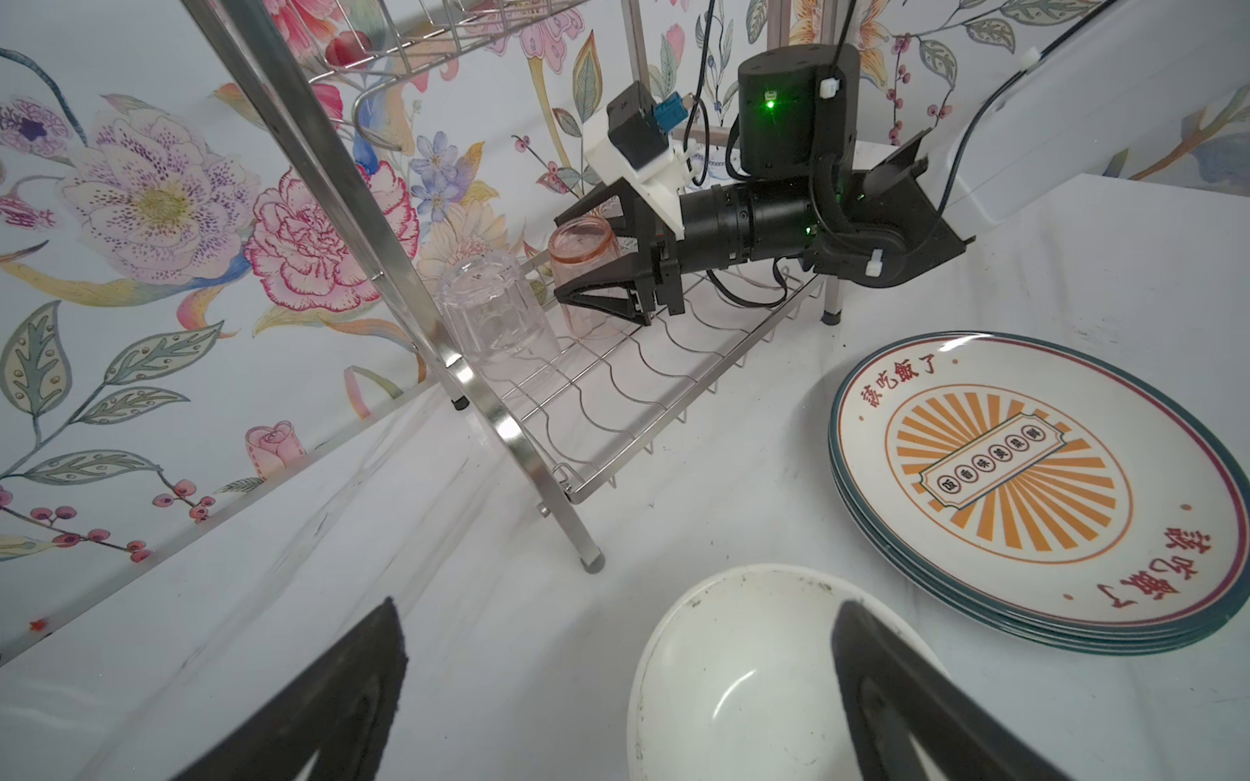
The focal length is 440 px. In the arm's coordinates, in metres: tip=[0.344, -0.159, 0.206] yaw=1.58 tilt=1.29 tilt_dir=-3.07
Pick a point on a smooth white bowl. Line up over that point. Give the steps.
Smooth white bowl: pixel (736, 698)
Spot straight below the gripper: (680, 748)
Error right in the picture ≈ 0.026 m
Error up in the picture ≈ 0.020 m
Picture right, in the arm's axes = (cos(yaw), sin(yaw)) = (cos(1.58), sin(1.58)) = (-0.009, 1.000)
Picture up, in the arm's axes = (-sin(yaw), cos(yaw)) = (-1.000, -0.009)
Move = error right × picture right + error up × picture up = 0.026 × (-0.009, 1.000) + 0.020 × (-1.000, -0.009) = (-0.020, 0.026) m
New position = tip + move = (0.344, -0.159) + (-0.020, 0.026) = (0.324, -0.133) m
Distance to move = √((-0.020)² + 0.026²) = 0.033 m
Lined up to begin with (within 0.02 m)? 0.033 ≥ 0.02, so no
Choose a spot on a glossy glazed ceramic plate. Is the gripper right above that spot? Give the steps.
Glossy glazed ceramic plate: pixel (1022, 467)
Spot straight below the gripper: (680, 748)
Error right in the picture ≈ 0.227 m
Error up in the picture ≈ 0.130 m
Picture right, in the arm's axes = (cos(yaw), sin(yaw)) = (cos(1.58), sin(1.58)) = (-0.009, 1.000)
Picture up, in the arm's axes = (-sin(yaw), cos(yaw)) = (-1.000, -0.009)
Move = error right × picture right + error up × picture up = 0.227 × (-0.009, 1.000) + 0.130 × (-1.000, -0.009) = (-0.132, 0.226) m
New position = tip + move = (0.344, -0.159) + (-0.132, 0.226) = (0.212, 0.067) m
Distance to move = √((-0.132)² + 0.226²) = 0.262 m
Lined up (within 0.02 m)? 0.262 ≥ 0.02, so no
